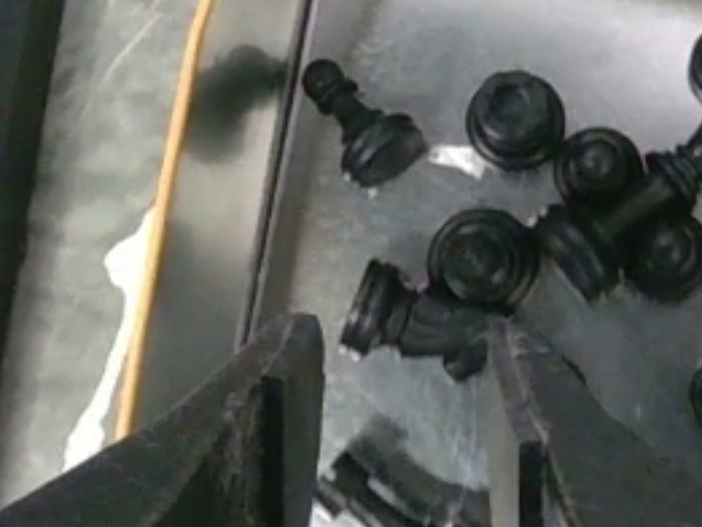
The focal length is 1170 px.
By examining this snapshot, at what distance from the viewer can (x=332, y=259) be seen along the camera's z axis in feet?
0.704

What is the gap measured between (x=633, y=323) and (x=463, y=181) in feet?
0.129

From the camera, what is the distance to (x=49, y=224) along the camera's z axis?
8.94 inches

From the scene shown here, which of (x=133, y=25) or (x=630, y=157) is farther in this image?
(x=133, y=25)

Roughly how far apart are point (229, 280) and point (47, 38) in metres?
0.060

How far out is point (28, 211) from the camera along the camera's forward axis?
228mm

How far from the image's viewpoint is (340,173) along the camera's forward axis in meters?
0.215

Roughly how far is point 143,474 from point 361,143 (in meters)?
0.113

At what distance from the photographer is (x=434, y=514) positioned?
206 millimetres

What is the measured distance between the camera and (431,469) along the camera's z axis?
0.688ft

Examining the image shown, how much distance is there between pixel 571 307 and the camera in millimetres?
205

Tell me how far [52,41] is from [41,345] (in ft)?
0.188

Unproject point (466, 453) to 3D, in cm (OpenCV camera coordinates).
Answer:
(2.1, 3.4, 20.9)

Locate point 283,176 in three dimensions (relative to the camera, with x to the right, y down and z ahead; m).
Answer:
(-0.012, -0.016, 0.216)

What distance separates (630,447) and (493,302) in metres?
0.105

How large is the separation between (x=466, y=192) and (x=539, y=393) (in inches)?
4.05

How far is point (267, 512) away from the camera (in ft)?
0.366

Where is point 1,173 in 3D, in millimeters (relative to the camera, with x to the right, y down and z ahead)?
(-63, -16, 215)

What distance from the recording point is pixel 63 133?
22.7 centimetres
